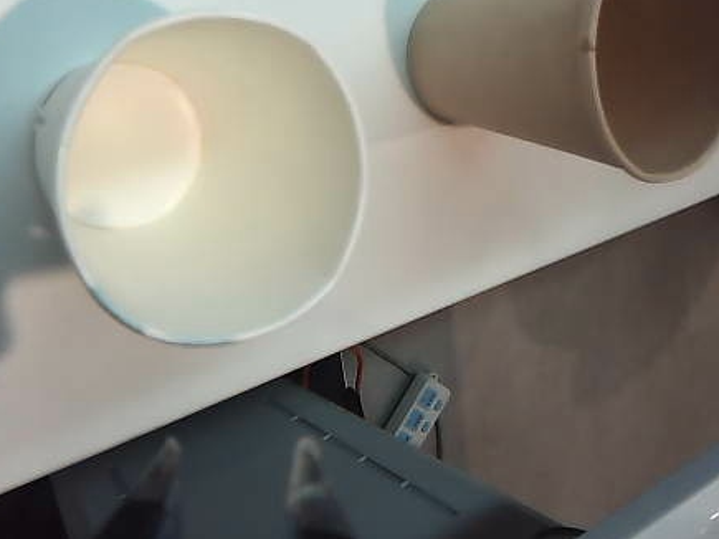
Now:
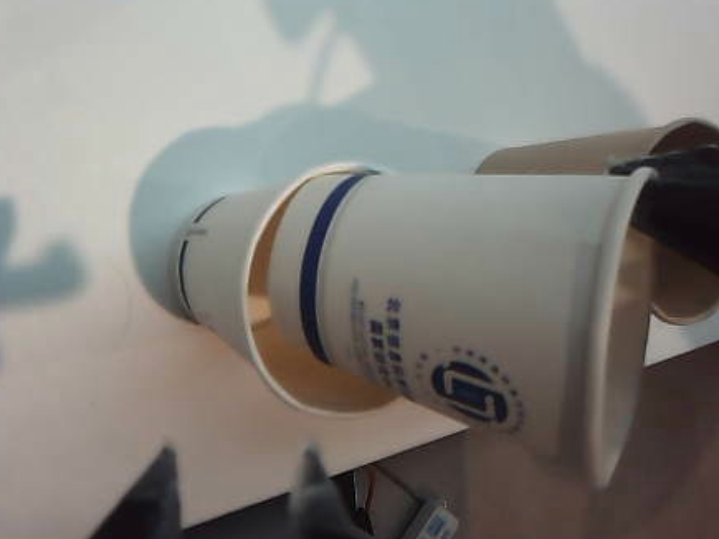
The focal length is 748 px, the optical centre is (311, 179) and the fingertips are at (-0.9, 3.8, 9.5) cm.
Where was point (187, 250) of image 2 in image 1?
[35, 144]
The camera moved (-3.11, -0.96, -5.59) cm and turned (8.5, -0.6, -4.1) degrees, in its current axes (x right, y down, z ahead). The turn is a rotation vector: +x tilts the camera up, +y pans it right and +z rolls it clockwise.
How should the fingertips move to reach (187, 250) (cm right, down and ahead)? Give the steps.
Match in image 1: (35, 144)
Lens distortion: small
Without the rotation = (35, 144) rotated by (-8.5, 0.6, 4.1) degrees = (43, 236)
Shift in x = 43 - 187 = -144 px
Pixels from centre = 43 - 311 = -268 px
Depth = (focal length * move right - pixels from centre * move ahead) / shift = (748 * (-3.11) - (-268) * (-5.59)) / (-144) = (-2326.28 - 1498.12) / (-144) = -3824.4 / (-144) = 26.6 cm
Right of the camera = (x - centre x) * depth / focal length = (187 - 311) * 26.6 / 748 = -4.4 cm
Down from the camera = (y - centre y) * depth / focal length = (250 - 179) * 26.6 / 748 = 2.5 cm
Offset = (right, down, depth) - fingertips = (-4.4, 2.5, 26.6) - (-0.9, 3.8, 9.5) = (-3.5, -1.3, 17.1) cm
Between the fingers? no
